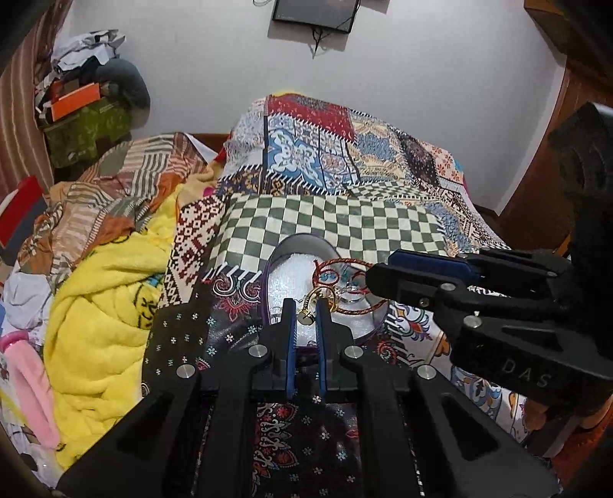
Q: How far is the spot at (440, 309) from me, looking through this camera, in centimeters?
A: Estimated at 8.1 cm.
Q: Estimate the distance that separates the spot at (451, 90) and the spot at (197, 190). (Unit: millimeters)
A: About 1573 mm.
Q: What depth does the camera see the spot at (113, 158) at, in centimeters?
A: Close to 58.1 cm.
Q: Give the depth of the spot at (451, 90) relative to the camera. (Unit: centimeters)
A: I'd say 104.1 cm.
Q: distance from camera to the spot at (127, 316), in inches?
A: 7.5 in, roughly.
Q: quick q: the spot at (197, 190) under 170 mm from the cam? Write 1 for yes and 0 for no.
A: 0
